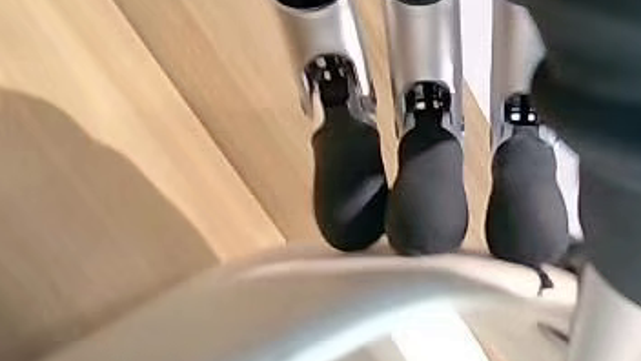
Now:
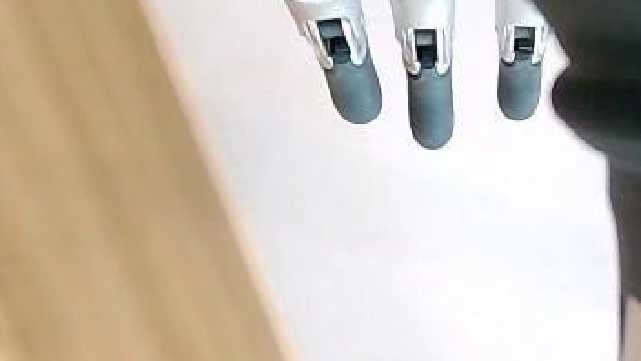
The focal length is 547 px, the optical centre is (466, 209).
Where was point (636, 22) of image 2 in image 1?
on the gripper
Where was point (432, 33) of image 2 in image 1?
moved
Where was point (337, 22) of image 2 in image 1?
moved
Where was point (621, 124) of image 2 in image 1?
on the gripper
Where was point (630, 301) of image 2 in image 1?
on the gripper
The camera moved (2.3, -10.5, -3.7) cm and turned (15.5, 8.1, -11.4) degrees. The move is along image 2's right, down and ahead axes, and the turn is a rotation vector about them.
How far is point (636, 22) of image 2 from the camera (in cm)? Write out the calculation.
Match in image 1: it moves with the camera, so can't triangulate
Estimated depth ~ 4.6 cm
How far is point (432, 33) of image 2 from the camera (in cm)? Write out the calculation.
Match in image 1: it moved, so can't triangulate
Estimated depth ~ 13.2 cm
